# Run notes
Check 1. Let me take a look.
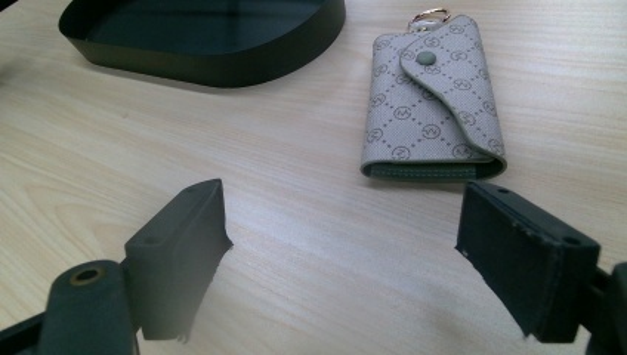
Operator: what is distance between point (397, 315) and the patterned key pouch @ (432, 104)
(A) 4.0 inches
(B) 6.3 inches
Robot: (A) 4.0 inches
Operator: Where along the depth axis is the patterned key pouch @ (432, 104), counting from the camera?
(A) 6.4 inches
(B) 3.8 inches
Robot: (A) 6.4 inches
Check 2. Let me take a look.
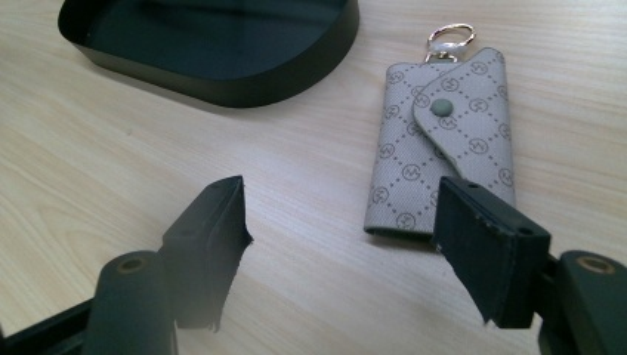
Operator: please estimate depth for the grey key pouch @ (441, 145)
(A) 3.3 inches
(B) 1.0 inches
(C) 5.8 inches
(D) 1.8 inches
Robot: (C) 5.8 inches
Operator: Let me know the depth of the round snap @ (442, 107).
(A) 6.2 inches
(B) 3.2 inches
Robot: (A) 6.2 inches
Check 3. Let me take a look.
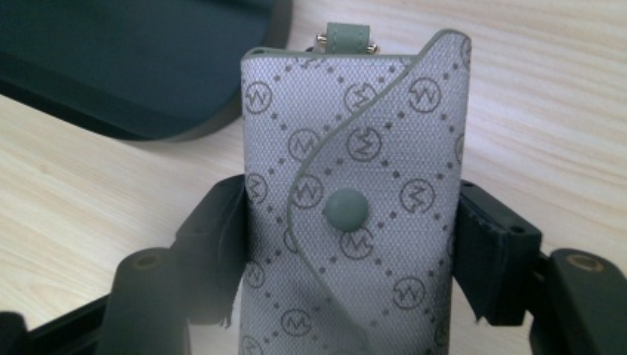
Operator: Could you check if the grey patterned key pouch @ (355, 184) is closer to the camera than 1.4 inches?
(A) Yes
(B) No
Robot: (B) No
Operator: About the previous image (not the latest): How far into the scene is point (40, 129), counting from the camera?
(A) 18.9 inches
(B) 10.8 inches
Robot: (B) 10.8 inches
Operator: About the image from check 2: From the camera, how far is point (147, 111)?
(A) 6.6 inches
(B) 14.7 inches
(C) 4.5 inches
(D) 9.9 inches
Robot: (D) 9.9 inches
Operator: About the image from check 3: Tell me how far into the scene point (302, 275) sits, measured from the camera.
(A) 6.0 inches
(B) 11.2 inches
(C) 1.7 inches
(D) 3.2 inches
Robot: (D) 3.2 inches
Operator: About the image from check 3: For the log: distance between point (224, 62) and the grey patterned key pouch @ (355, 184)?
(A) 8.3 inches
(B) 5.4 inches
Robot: (B) 5.4 inches
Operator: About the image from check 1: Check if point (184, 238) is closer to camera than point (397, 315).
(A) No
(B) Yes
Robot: (B) Yes
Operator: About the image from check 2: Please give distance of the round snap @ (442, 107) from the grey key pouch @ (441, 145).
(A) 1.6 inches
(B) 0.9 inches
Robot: (B) 0.9 inches
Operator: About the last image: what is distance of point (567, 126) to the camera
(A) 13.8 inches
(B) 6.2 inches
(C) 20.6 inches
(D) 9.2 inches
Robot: (B) 6.2 inches
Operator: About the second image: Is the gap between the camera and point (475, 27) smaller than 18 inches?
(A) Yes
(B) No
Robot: (A) Yes
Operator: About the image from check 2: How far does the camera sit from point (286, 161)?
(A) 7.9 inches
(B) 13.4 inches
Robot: (A) 7.9 inches
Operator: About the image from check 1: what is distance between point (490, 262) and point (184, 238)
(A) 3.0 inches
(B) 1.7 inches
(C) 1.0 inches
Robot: (A) 3.0 inches
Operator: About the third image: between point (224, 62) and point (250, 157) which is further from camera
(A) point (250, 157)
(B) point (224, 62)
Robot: (B) point (224, 62)
